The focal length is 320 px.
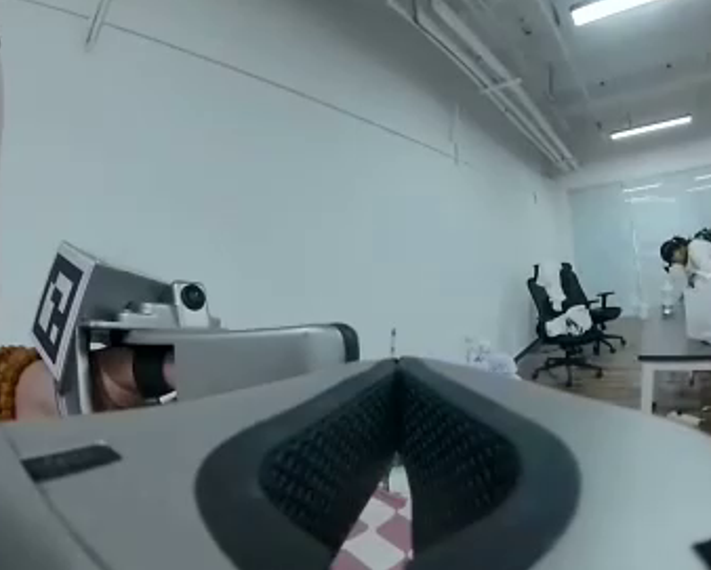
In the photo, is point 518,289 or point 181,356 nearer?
point 181,356

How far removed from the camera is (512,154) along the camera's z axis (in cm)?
320.8

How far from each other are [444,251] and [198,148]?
1.726m

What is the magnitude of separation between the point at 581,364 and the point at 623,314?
2.424 meters

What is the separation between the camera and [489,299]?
2.708 m

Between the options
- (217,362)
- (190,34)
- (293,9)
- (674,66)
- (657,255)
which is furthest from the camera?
(657,255)

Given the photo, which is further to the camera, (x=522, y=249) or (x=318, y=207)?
(x=522, y=249)

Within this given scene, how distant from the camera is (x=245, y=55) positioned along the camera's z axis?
1187mm

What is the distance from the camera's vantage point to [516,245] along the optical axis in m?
3.151

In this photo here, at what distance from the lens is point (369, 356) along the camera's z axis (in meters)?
1.782

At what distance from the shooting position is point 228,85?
1.166m

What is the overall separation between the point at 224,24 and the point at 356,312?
1564mm

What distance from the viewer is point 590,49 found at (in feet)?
7.598

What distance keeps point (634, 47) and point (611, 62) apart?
1.239 feet

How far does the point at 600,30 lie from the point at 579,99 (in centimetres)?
155.3

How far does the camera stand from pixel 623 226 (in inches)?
150.29

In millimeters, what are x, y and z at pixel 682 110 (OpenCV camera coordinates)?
(4828, -2233, 2675)

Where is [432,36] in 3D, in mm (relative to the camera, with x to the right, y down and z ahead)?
(453, -1541, 1536)

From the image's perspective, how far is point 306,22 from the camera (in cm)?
136.1

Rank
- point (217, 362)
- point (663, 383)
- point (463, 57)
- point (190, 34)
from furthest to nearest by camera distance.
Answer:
point (663, 383) → point (463, 57) → point (190, 34) → point (217, 362)

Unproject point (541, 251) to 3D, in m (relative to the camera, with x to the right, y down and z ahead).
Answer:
(2.426, -0.339, 3.727)

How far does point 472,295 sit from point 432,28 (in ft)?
6.633

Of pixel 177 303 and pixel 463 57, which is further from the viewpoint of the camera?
pixel 463 57
